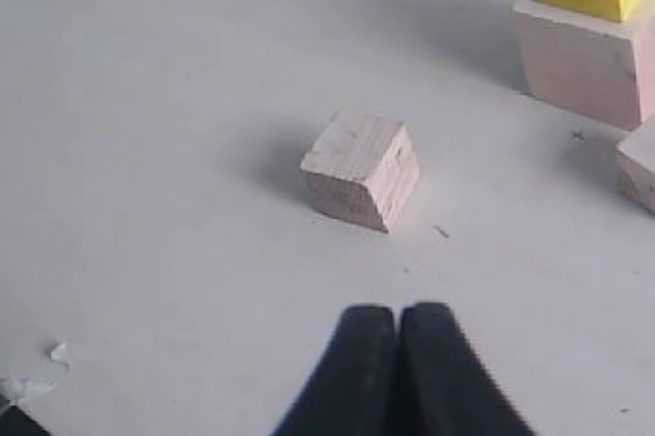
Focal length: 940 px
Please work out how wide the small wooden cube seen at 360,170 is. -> Close to 0.067 meters.
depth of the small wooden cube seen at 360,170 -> It's 0.550 meters away.
